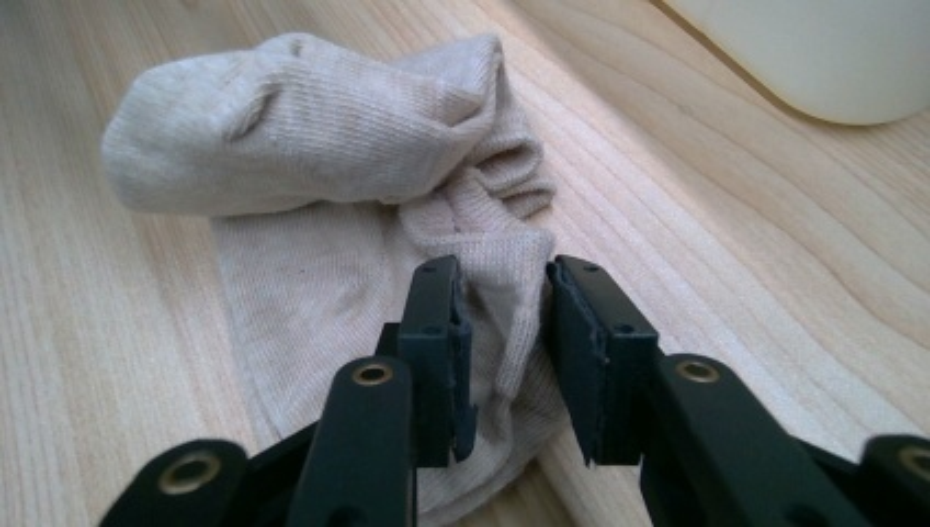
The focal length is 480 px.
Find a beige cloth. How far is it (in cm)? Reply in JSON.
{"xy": [384, 152], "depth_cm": 8.8}
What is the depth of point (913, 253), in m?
0.12
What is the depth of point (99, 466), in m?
0.10
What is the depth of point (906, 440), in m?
0.05
